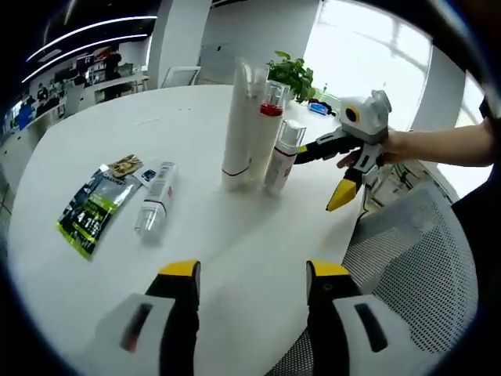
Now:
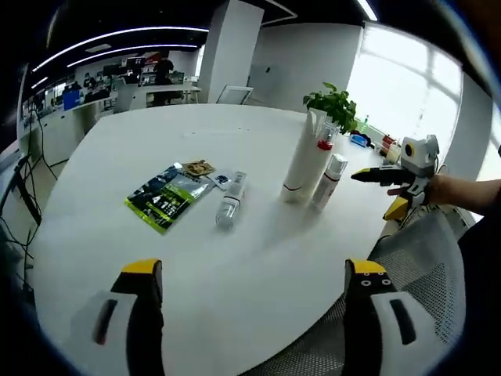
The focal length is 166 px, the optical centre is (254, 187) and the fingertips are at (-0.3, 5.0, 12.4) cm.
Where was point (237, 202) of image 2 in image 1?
[159, 206]
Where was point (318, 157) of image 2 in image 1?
[264, 126]
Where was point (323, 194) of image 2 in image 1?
[277, 175]
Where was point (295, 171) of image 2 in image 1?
[233, 149]
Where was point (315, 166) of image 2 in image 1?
[260, 139]
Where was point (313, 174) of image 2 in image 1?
[260, 150]
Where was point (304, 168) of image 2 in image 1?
[246, 143]
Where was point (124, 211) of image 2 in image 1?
[55, 238]
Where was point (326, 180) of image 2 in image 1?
[279, 156]
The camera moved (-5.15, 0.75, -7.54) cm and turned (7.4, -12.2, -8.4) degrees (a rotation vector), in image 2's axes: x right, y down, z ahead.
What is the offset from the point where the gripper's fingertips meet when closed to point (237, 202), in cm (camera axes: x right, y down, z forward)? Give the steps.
Match in image 1: (159, 206)
Lens distortion: too large to triangulate
Depth ≈ 26.8 cm
Right of the camera = (x − centre x) × depth / focal length = (237 − 254) × 26.8 / 166 = -2.7 cm
Down from the camera = (y − centre y) × depth / focal length = (202 − 187) × 26.8 / 166 = 2.4 cm
Offset = (right, down, depth) − fingertips = (-2.7, 2.4, 26.8) − (-0.3, 5.0, 12.4) = (-2.4, -2.6, 14.4) cm
Would closing now pinch that exact spot? no
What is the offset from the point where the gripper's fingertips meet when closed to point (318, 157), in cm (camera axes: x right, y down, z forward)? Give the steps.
Match in image 1: (264, 126)
Lens distortion: too large to triangulate
Depth ≈ 29.7 cm
Right of the camera ≈ 12.5 cm
Down from the camera ≈ -5.8 cm
Offset = (right, down, depth) − fingertips = (12.5, -5.8, 29.7) − (-0.3, 5.0, 12.4) = (12.8, -10.8, 17.3) cm
Would closing now pinch that exact spot? no
